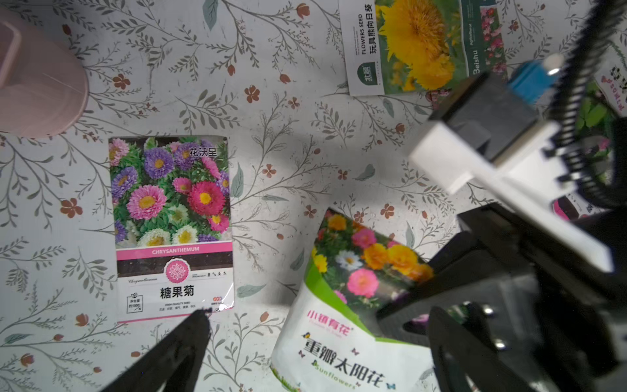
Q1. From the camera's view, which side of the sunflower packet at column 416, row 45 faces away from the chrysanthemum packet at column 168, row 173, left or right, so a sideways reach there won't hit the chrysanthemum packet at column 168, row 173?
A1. right

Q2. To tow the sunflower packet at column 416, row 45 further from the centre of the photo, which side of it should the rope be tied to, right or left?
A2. right

